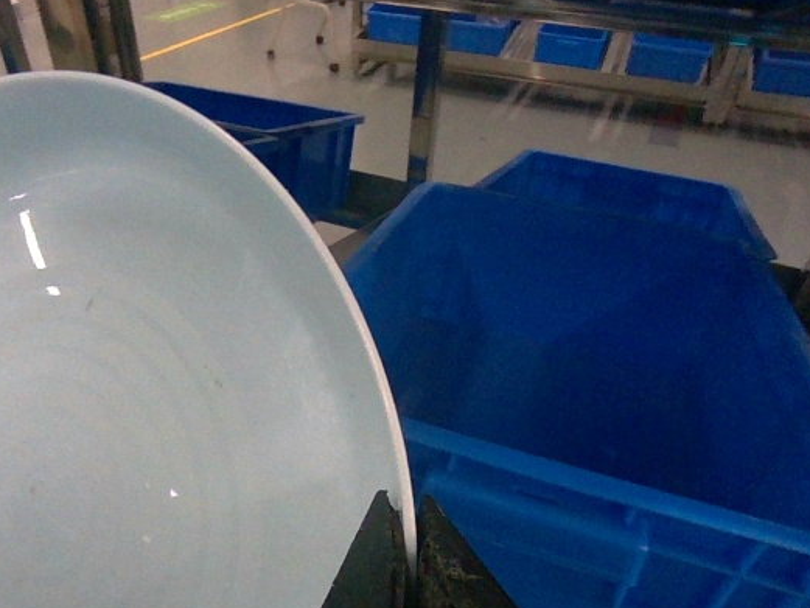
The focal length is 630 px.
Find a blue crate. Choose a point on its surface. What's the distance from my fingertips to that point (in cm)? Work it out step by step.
Where the fingertips would meet: pixel (397, 513), depth ≈ 10.1 cm
Blue crate: pixel (695, 207), depth ≈ 95.4 cm
Ahead = object depth - fingertip depth = 95.4 - 10.1 = 85.3 cm
Right of the fingertips ≈ 53.7 cm
Down from the fingertips ≈ -27.7 cm
Total distance = √(ahead² + right² + down²) = √(85.3² + 53.7² + (-27.7)²) = 104.5 cm
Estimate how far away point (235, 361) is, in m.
0.121
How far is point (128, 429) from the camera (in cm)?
13.0
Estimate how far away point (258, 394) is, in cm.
11.9
